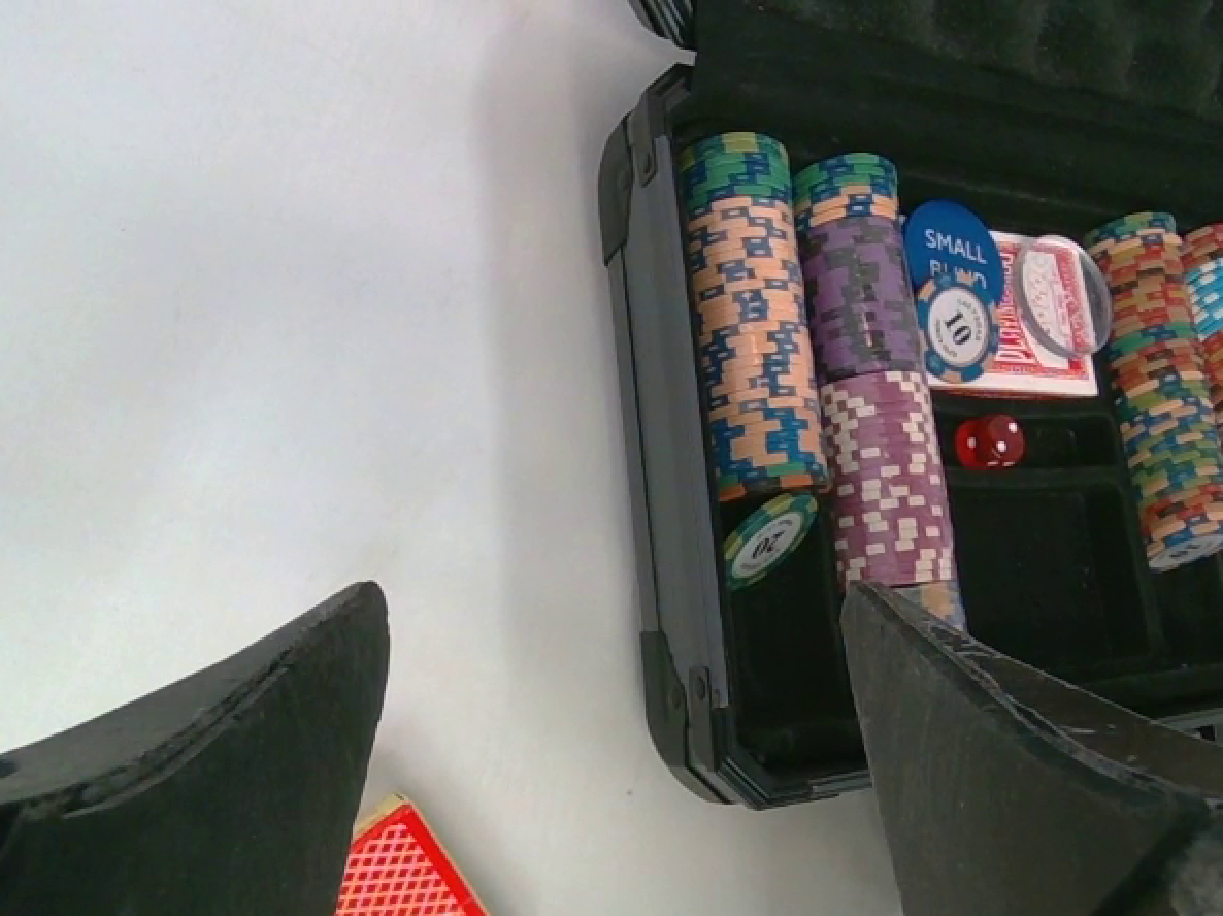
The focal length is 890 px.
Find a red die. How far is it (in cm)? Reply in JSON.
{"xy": [988, 438], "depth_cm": 32.1}
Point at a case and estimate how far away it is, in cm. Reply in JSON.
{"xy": [1054, 112], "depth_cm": 31.7}
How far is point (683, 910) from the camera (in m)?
0.26
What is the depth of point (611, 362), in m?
0.29
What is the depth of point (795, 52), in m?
0.27
